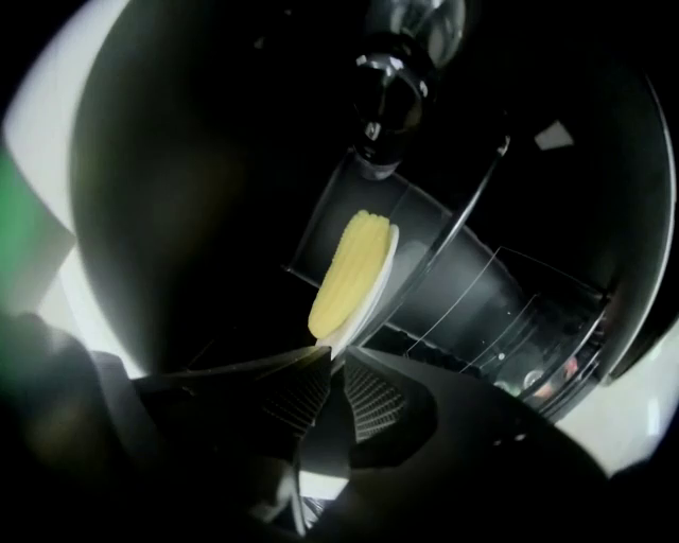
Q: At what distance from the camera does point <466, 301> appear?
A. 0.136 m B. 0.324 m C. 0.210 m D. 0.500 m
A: B
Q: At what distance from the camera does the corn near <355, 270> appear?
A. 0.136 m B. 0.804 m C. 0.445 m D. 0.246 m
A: A
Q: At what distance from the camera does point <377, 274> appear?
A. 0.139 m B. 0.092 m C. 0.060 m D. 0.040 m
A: A
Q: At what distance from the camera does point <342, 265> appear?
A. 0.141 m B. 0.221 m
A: A
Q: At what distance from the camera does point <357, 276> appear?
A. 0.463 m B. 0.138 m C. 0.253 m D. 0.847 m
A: B
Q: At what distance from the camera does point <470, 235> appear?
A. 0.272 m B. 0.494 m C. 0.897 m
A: A
